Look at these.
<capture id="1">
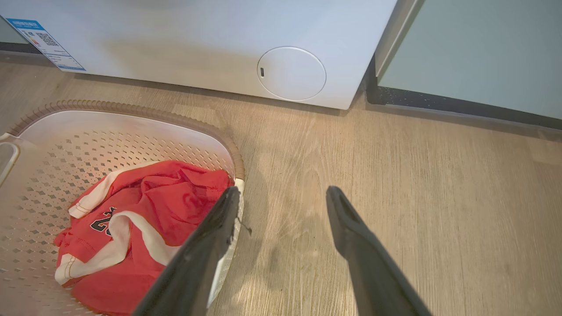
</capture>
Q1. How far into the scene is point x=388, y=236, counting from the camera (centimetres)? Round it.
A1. around 35 cm

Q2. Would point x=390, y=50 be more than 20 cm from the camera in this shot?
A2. yes

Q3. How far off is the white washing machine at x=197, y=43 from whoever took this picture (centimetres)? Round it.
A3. around 32 cm

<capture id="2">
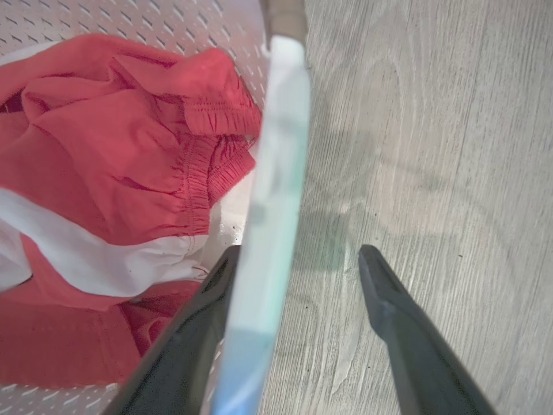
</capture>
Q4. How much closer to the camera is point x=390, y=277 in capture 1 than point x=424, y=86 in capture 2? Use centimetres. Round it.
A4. 15 cm

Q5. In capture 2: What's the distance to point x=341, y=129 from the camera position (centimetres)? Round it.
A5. around 21 cm

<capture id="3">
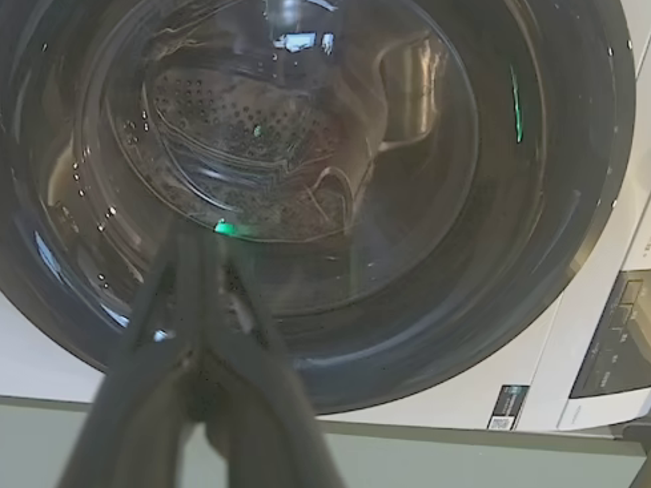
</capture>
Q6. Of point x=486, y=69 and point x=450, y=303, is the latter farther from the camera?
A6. yes

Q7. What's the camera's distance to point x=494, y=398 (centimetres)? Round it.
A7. around 64 cm

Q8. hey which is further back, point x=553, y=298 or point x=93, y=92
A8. point x=553, y=298

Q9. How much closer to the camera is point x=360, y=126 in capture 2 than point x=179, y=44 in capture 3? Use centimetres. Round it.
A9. 24 cm

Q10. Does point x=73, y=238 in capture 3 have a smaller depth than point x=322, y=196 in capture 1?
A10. no

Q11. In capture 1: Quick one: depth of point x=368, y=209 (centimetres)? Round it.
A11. around 37 cm

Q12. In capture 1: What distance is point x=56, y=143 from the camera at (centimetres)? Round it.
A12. around 28 cm

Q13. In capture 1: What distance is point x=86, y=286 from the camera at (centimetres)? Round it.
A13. around 25 cm

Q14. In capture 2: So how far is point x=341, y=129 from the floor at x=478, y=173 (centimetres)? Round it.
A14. around 11 cm

